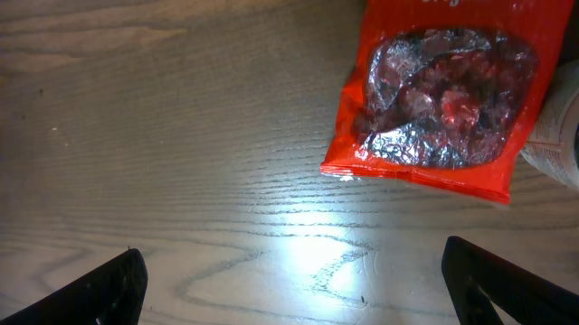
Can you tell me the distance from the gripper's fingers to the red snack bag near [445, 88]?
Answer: 12.1 centimeters.
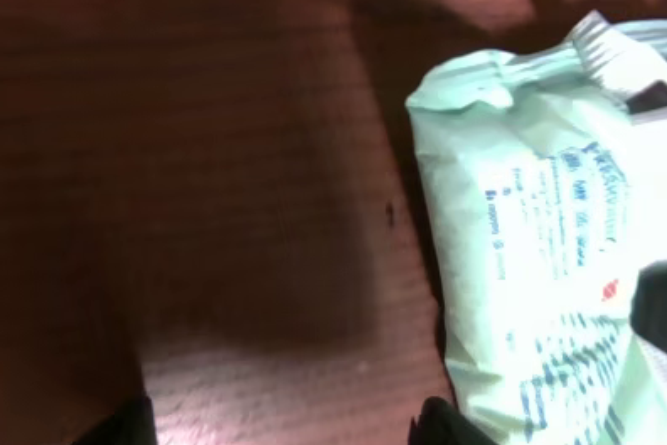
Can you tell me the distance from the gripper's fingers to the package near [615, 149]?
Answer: 7.2 centimeters.
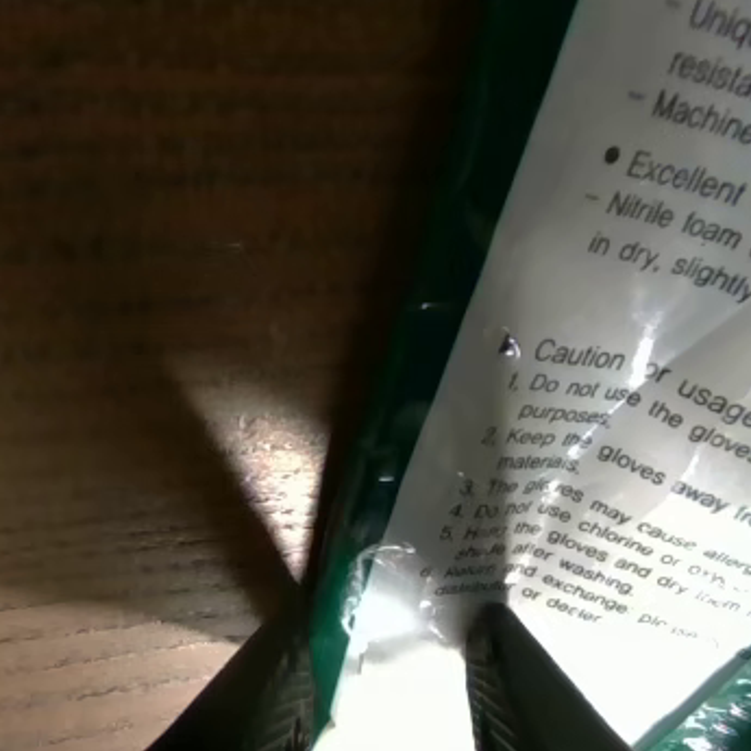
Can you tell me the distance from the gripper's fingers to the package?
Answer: 4.9 centimeters.
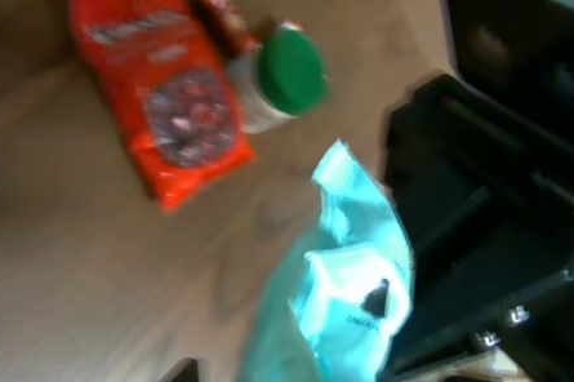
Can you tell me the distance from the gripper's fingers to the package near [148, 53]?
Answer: 27.8 centimeters.
